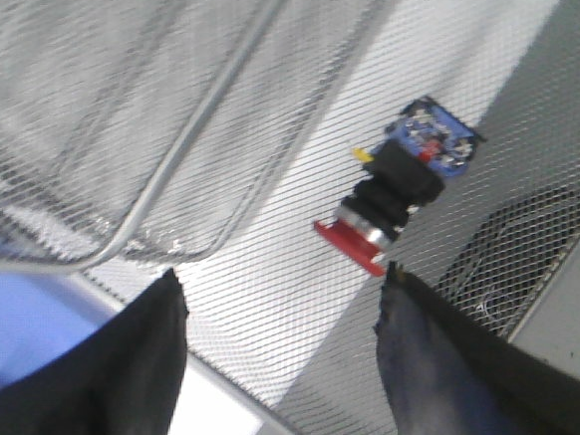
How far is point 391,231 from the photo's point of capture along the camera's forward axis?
0.23 metres

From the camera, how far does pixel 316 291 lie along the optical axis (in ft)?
1.10

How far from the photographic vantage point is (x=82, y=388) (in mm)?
69

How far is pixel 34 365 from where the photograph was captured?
35.3 centimetres

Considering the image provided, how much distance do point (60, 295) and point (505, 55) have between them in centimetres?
33.0

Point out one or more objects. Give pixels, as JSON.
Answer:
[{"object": "button", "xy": [399, 181]}]

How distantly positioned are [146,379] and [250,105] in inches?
10.07

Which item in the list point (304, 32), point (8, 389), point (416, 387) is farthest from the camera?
point (304, 32)

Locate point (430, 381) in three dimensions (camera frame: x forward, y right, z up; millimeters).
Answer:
(91, 25, -30)

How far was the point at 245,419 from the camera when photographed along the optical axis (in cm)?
34.3

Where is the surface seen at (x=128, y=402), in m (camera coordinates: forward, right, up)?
(0.079, -0.026, -0.029)

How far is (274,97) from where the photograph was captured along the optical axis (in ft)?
1.05

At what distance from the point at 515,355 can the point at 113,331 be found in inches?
2.66

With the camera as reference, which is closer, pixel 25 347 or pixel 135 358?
pixel 135 358

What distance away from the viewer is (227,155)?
327mm

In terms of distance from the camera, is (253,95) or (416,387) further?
(253,95)

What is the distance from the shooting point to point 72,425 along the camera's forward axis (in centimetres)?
6.4

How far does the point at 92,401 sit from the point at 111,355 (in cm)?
1.0
